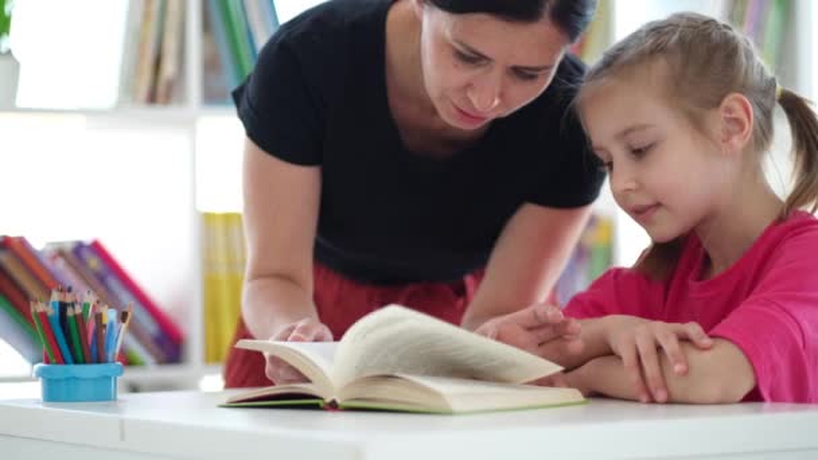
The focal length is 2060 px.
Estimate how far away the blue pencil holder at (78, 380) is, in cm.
260.0
